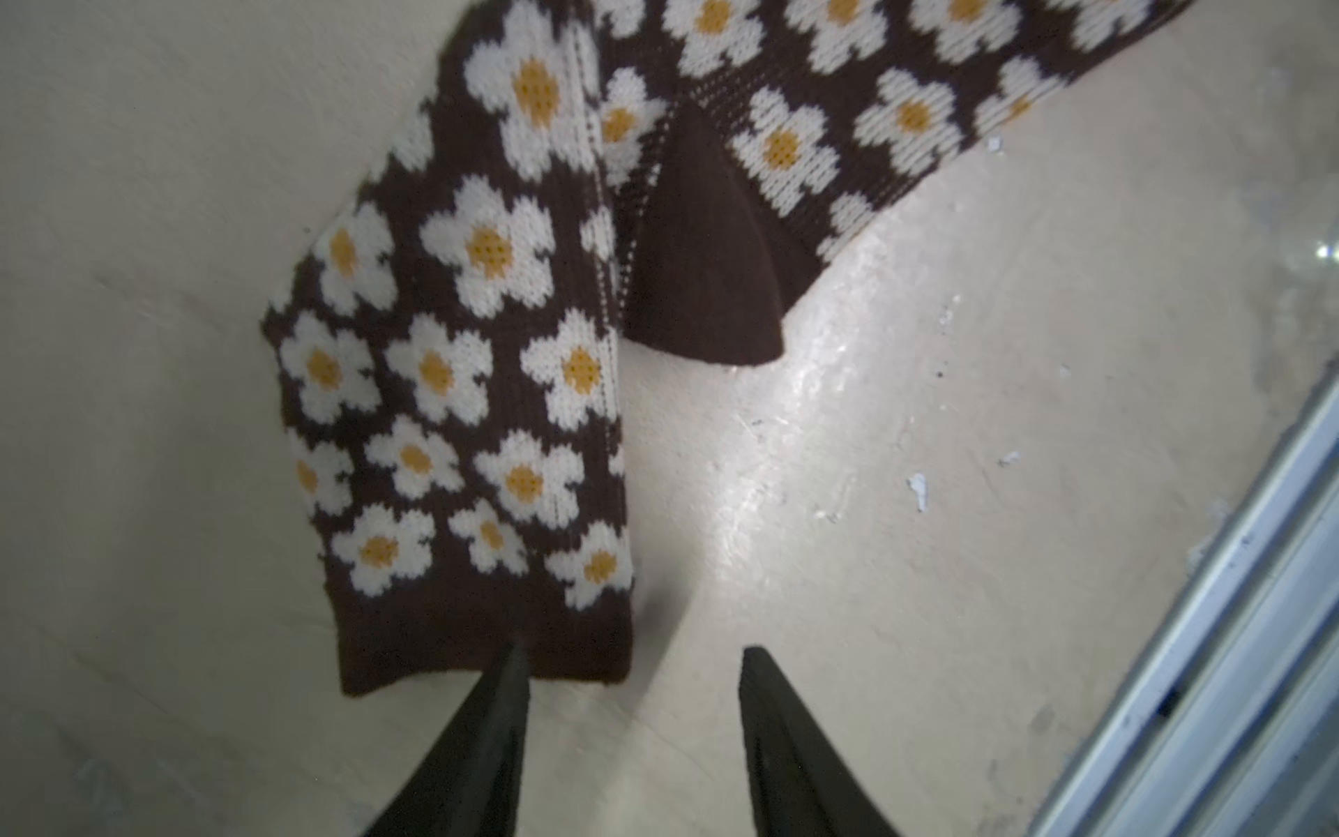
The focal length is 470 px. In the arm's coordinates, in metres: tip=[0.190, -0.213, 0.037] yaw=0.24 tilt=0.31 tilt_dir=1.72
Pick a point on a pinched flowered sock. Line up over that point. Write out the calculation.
Pinched flowered sock: pixel (676, 146)
Going straight down, the gripper lands at: (647, 607)
Error right in the picture ≈ 0.006 m
Error up in the picture ≈ 0.098 m
Picture right, in the arm's axes = (cos(yaw), sin(yaw)) = (cos(0.24), sin(0.24)) = (0.971, 0.238)
Picture up, in the arm's axes = (-sin(yaw), cos(yaw)) = (-0.238, 0.971)
Move = error right × picture right + error up × picture up = 0.006 × (0.971, 0.238) + 0.098 × (-0.238, 0.971) = (-0.017, 0.097) m
New position = tip + move = (0.190, -0.213) + (-0.017, 0.097) = (0.173, -0.116) m
Distance to move = √((-0.017)² + 0.097²) = 0.098 m
Already lined up (within 0.02 m)? 0.098 ≥ 0.02, so no
